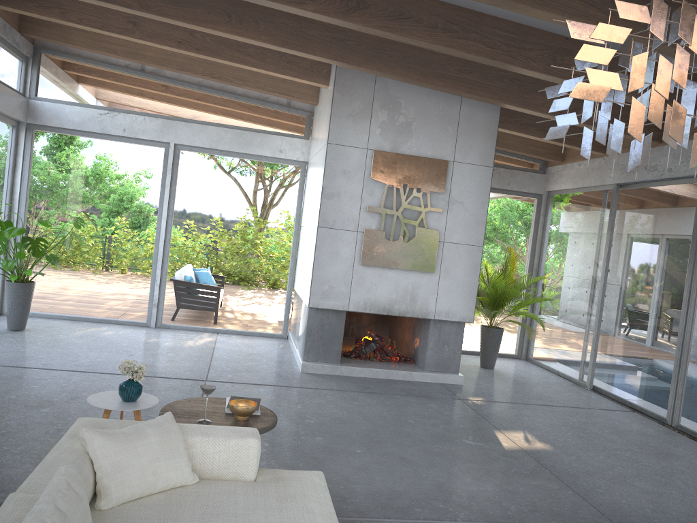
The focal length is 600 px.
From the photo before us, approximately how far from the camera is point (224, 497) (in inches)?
115

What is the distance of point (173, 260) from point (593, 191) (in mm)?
6072

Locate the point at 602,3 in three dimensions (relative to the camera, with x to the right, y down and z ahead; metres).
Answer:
(1.79, -1.83, 4.27)

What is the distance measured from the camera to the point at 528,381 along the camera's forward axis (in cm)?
811

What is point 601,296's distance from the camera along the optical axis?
796cm

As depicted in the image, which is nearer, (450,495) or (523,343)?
(450,495)

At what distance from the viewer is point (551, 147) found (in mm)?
9103

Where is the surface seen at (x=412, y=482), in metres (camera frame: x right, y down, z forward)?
(0.45, 1.53, 4.18)

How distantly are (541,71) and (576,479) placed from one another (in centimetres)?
349

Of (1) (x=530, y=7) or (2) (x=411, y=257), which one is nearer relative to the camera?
(1) (x=530, y=7)

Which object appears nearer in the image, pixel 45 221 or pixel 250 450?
pixel 250 450

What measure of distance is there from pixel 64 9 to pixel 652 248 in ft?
24.2

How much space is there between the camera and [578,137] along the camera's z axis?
799 cm

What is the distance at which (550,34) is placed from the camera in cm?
545

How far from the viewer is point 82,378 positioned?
5761 mm

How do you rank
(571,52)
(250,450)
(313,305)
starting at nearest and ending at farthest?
(250,450)
(571,52)
(313,305)

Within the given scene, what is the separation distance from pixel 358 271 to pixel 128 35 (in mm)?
3810

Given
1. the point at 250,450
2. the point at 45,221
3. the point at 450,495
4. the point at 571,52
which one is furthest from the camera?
the point at 45,221

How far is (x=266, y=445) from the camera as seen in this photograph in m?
4.57

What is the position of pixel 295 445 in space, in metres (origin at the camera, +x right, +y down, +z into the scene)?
(-0.41, 1.41, 4.62)

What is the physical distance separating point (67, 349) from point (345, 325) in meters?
3.96

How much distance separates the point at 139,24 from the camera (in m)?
6.98

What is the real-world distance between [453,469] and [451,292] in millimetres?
3074
